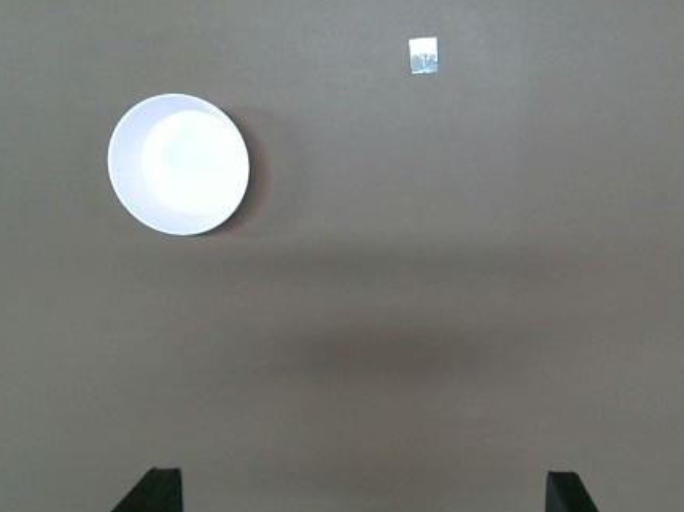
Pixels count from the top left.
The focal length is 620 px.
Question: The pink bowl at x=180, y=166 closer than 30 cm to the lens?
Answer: No.

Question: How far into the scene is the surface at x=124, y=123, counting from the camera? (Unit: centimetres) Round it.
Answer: 55

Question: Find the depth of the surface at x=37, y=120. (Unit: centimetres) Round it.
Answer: 58

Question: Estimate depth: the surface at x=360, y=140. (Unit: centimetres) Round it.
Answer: 56

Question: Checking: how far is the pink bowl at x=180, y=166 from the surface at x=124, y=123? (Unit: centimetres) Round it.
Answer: 6

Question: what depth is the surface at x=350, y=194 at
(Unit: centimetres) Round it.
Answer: 57

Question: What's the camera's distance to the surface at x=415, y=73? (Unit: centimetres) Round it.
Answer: 54

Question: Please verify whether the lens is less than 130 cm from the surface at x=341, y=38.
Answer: Yes.

